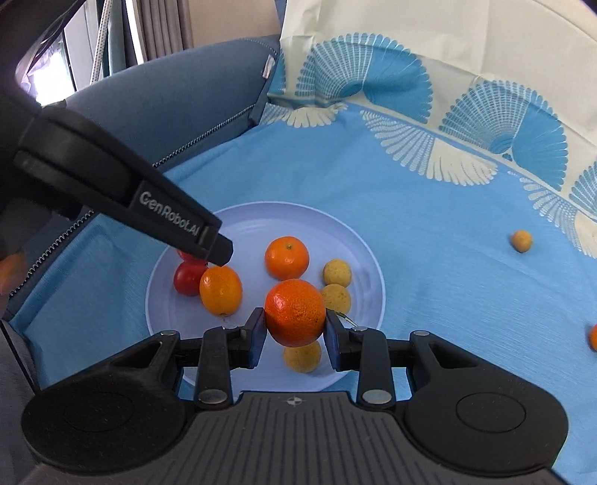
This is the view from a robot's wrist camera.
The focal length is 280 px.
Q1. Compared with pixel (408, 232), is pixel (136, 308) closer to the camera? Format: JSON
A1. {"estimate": true}

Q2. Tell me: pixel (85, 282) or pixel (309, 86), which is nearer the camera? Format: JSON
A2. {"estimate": "pixel (85, 282)"}

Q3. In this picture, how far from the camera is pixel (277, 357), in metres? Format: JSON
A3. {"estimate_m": 0.193}

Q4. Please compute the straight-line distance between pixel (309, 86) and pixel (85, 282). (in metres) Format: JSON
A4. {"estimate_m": 0.483}

